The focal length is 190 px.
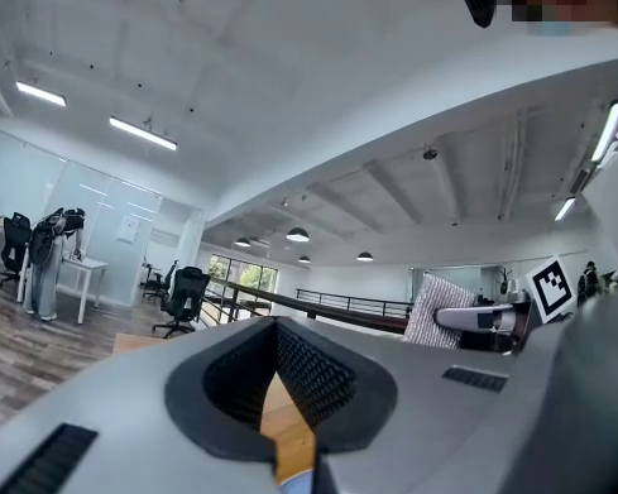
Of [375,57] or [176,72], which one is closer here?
[375,57]

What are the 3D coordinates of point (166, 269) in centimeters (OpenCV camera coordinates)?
(-372.0, 70.2, 419.0)

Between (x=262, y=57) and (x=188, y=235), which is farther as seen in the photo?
(x=188, y=235)

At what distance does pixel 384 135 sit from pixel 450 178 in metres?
3.348

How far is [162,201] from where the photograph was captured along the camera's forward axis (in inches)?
130.58

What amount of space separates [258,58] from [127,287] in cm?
426.5

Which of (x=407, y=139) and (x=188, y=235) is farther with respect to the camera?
(x=188, y=235)

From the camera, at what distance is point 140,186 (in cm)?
265.6

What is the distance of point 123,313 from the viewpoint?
84.81 inches

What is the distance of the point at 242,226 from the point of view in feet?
20.138

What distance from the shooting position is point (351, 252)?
6446mm

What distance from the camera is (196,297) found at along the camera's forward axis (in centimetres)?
232.4

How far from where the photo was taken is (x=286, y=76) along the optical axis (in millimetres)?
2007

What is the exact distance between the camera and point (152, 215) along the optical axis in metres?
2.882

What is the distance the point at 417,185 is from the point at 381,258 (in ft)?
8.546

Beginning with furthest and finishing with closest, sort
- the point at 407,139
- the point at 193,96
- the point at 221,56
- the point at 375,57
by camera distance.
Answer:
the point at 193,96 → the point at 221,56 → the point at 375,57 → the point at 407,139

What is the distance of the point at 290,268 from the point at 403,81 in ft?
18.520

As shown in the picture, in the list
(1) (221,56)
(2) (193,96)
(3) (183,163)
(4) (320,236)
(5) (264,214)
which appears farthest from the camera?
(4) (320,236)

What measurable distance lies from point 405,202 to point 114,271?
637.5 cm

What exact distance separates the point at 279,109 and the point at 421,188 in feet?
11.162

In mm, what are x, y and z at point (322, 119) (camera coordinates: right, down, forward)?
(181, -1314, 1721)

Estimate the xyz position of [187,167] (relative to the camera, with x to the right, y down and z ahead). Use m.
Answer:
(-2.557, -1.670, 3.294)

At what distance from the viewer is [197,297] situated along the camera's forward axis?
92.02 inches
